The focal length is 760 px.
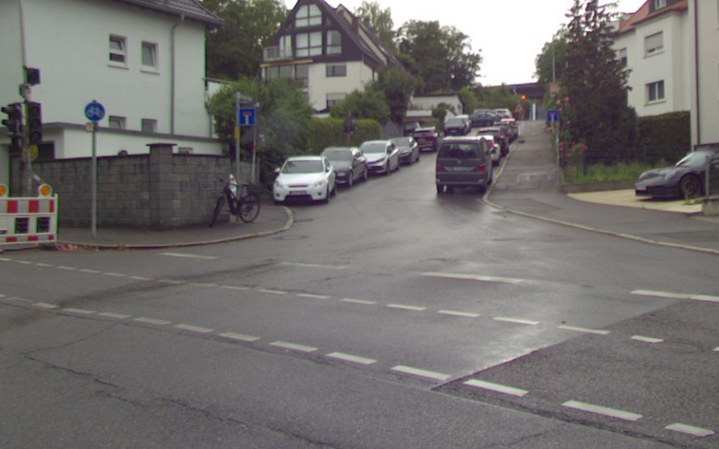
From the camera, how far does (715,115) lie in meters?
30.5

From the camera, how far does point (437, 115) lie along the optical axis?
7623cm

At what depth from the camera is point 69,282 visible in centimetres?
1127

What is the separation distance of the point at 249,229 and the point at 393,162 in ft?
62.6

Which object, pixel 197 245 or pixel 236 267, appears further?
pixel 197 245

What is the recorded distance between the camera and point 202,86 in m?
31.4

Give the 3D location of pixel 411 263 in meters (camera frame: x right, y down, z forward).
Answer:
(0.83, 0.58, 12.07)

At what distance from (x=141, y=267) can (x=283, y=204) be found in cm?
1196

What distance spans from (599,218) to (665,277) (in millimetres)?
9204

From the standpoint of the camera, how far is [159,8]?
94.4 feet

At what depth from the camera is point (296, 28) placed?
70.1 meters

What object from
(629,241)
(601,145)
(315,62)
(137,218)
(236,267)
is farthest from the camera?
(315,62)

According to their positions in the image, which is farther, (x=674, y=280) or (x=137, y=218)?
(x=137, y=218)

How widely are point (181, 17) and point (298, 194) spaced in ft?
32.3

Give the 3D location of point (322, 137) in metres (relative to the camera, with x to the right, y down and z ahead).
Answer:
(-1.67, -3.87, 34.85)

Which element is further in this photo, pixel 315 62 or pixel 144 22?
pixel 315 62

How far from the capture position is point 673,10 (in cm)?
4331

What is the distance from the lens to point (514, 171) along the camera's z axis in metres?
36.3

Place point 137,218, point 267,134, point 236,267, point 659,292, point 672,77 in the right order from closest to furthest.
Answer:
point 659,292
point 236,267
point 137,218
point 267,134
point 672,77

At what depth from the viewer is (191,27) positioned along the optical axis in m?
30.8

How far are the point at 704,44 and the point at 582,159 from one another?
7936 mm

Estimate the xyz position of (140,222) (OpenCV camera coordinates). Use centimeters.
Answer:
(-505, -6, 1817)

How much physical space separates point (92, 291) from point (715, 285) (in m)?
7.83
